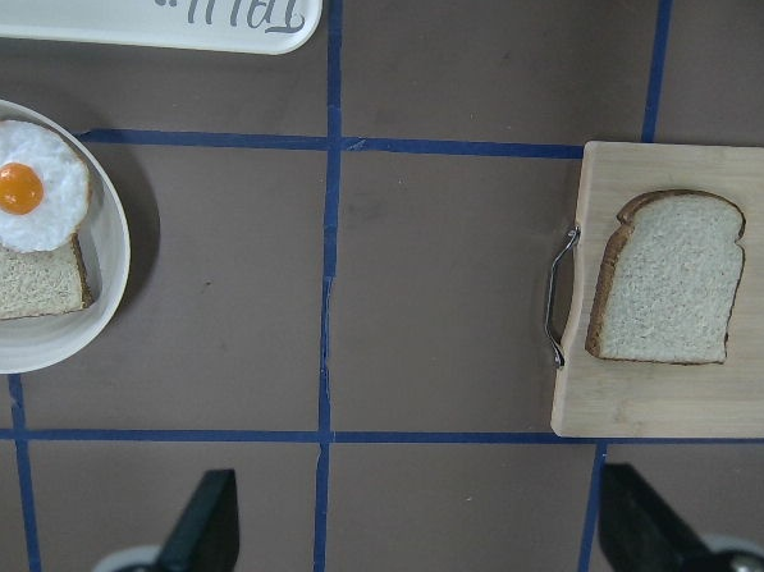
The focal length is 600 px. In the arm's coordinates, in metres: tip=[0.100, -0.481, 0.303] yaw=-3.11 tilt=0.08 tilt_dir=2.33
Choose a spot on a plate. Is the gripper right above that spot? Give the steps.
Plate: at (22, 344)
Where the gripper would land: (364, 273)
Offset right in the image ≈ -0.259 m
Offset up in the image ≈ -0.044 m
Image right, in the arm's axes = (cos(yaw), sin(yaw)) = (cos(-3.11), sin(-3.11)) = (-1.000, -0.032)
Image up, in the arm's axes = (-sin(yaw), cos(yaw)) = (0.032, -1.000)
Move = offset right × image right + offset up × image up = -0.259 × (-1.000, -0.032) + (-0.044) × (0.032, -1.000) = (0.258, 0.052) m
New position = tip + move = (0.100, -0.481) + (0.258, 0.052) = (0.358, -0.429) m
Length of the move = √(0.258² + 0.052²) = 0.263 m
Lined up (within 0.02 m)? 0.263 ≥ 0.02, so no
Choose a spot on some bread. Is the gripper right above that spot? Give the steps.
Bread: at (672, 257)
Where the gripper would land: (364, 273)
Offset right in the image ≈ 0.228 m
Offset up in the image ≈ 0.009 m
Image right, in the arm's axes = (cos(yaw), sin(yaw)) = (cos(-3.11), sin(-3.11)) = (-1.000, -0.032)
Image up, in the arm's axes = (-sin(yaw), cos(yaw)) = (0.032, -1.000)
Move = offset right × image right + offset up × image up = 0.228 × (-1.000, -0.032) + 0.009 × (0.032, -1.000) = (-0.228, -0.016) m
New position = tip + move = (0.100, -0.481) + (-0.228, -0.016) = (-0.128, -0.497) m
Length of the move = √((-0.228)² + (-0.016)²) = 0.229 m
Lined up (within 0.02 m)? 0.229 ≥ 0.02, so no
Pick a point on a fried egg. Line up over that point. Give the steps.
Fried egg: at (22, 181)
Where the gripper would land: (364, 273)
Offset right in the image ≈ -0.232 m
Offset up in the image ≈ 0.078 m
Image right, in the arm's axes = (cos(yaw), sin(yaw)) = (cos(-3.11), sin(-3.11)) = (-1.000, -0.032)
Image up, in the arm's axes = (-sin(yaw), cos(yaw)) = (0.032, -1.000)
Move = offset right × image right + offset up × image up = -0.232 × (-1.000, -0.032) + 0.078 × (0.032, -1.000) = (0.234, -0.071) m
New position = tip + move = (0.100, -0.481) + (0.234, -0.071) = (0.334, -0.552) m
Length of the move = √(0.234² + (-0.071)²) = 0.245 m
Lined up before moving (within 0.02 m)? 0.245 ≥ 0.02, so no
